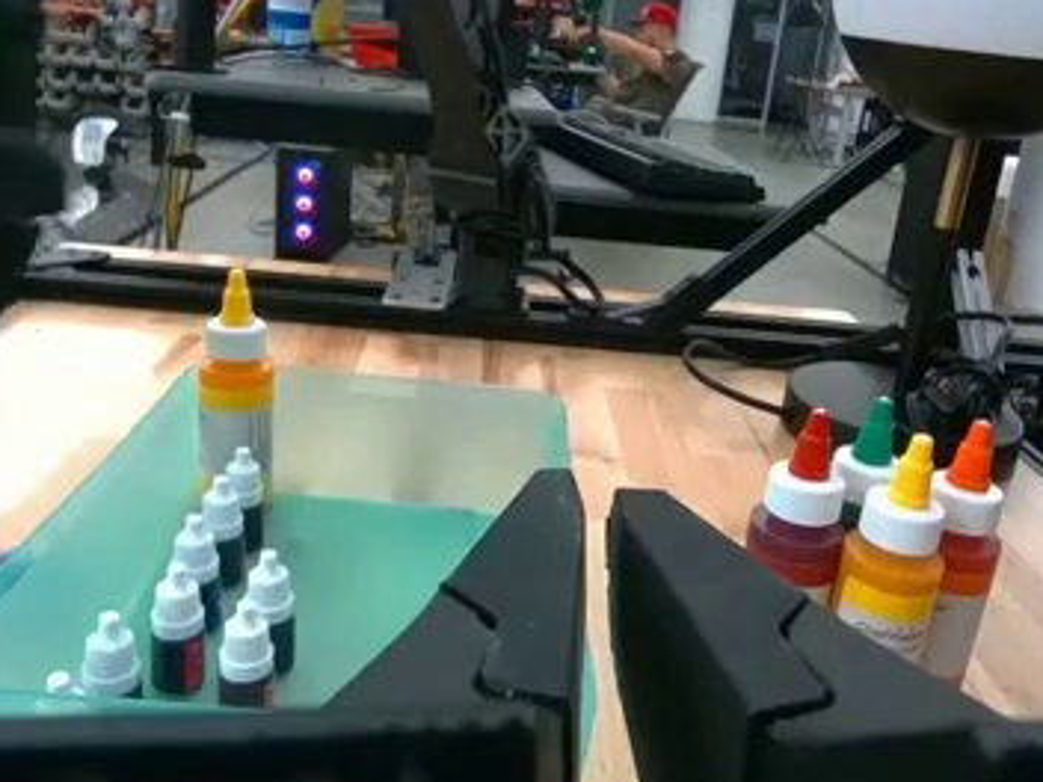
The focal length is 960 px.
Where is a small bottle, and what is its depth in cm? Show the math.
Position in the image: (887, 573)
Edge pixels: (857, 533), (938, 552)
Span in the image = √((938 - 857)² + (552 - 533)²) = 83 px
Actual span ≈ 3.1 cm
Depth = focal length · actual span / span in the image = 960 · 3.1 / 83 = 35.9 cm
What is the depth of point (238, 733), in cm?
3.5
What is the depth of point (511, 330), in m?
0.957
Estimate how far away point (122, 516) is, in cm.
46.8
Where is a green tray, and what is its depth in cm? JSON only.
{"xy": [407, 457], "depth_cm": 58.8}
